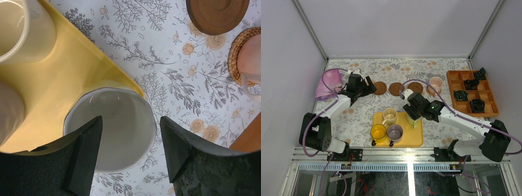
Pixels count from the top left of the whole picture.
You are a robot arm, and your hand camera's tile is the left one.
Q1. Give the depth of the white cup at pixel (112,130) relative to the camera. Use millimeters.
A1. It's roughly 209 millimeters from the lens.

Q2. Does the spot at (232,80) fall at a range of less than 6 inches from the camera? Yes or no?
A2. No

